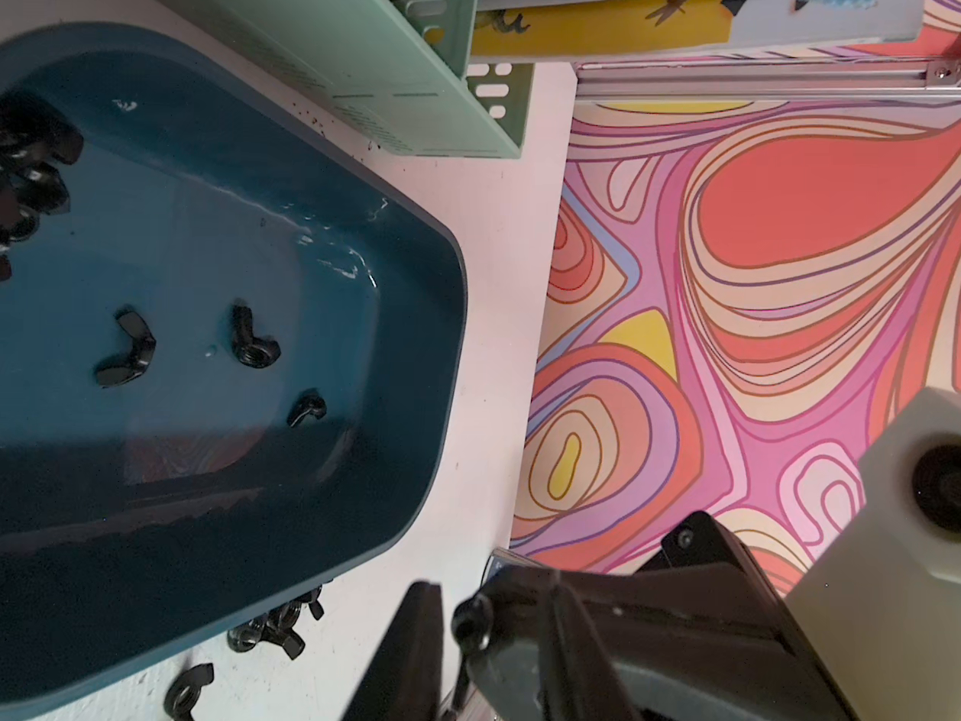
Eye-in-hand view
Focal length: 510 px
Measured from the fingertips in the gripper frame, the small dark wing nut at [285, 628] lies 4.6 inches left, 7.4 inches down and 4.9 inches forward.
